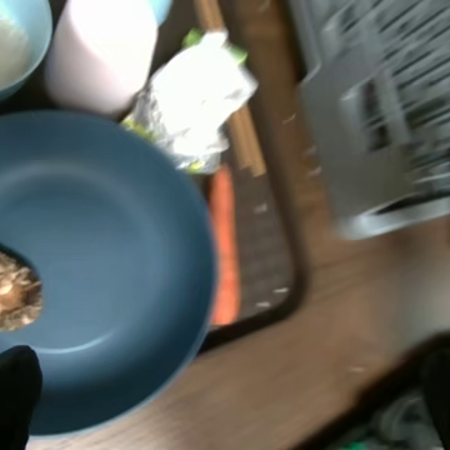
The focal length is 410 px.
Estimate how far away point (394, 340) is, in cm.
43.6
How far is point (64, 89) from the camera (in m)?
0.29
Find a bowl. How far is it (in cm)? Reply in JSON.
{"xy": [41, 185], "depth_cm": 29.5}
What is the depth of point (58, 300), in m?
0.29
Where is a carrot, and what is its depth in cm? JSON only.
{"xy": [223, 191], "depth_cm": 36.5}
